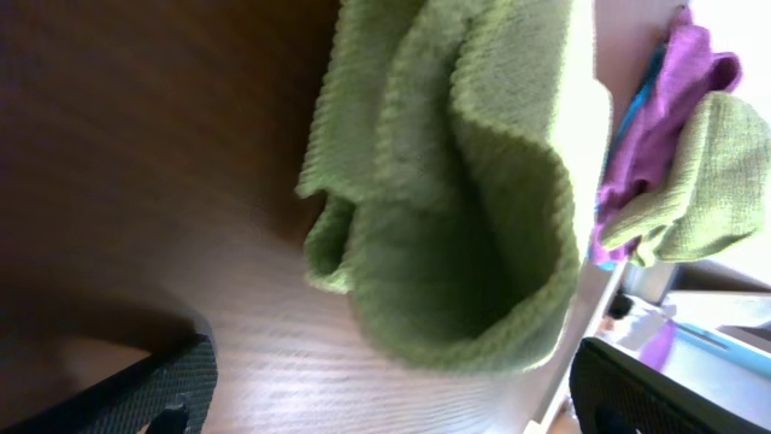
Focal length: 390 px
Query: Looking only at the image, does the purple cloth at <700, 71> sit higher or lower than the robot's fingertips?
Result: higher
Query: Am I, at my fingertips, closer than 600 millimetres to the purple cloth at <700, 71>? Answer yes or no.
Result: yes
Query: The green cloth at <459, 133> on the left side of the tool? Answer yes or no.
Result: no
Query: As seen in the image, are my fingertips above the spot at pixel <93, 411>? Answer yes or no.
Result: yes
